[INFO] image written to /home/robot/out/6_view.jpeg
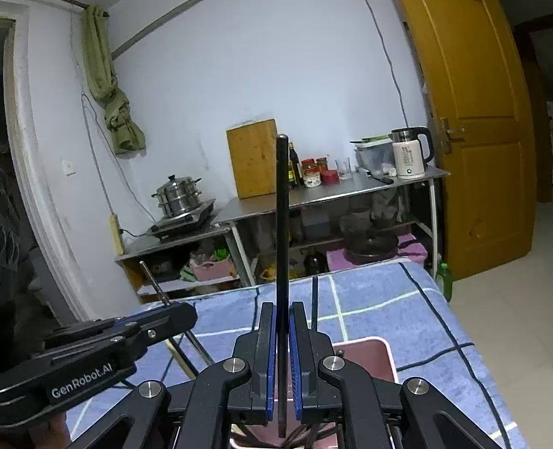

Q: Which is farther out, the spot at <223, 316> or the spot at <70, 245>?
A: the spot at <70, 245>
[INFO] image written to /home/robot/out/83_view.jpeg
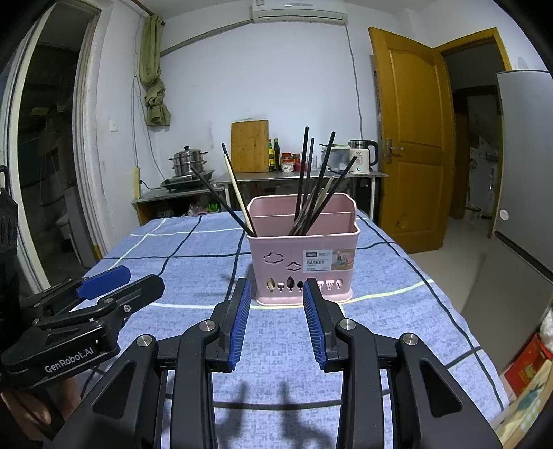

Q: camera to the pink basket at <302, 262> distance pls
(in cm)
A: 28 cm
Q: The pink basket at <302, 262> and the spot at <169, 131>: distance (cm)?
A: 189 cm
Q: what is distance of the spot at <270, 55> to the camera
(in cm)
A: 135 cm
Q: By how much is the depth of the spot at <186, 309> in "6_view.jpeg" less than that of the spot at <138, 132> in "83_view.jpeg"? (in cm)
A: 114 cm
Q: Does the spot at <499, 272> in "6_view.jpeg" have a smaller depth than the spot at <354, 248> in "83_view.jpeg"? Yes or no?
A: no
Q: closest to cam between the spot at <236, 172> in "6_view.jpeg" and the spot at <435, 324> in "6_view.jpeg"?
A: the spot at <435, 324> in "6_view.jpeg"
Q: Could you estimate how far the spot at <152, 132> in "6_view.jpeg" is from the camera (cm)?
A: 162 cm
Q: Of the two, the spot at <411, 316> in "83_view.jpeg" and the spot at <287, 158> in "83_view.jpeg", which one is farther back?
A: the spot at <287, 158> in "83_view.jpeg"
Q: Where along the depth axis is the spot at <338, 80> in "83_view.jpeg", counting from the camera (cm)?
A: 142 cm
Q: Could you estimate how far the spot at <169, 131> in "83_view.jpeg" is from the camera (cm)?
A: 158 cm
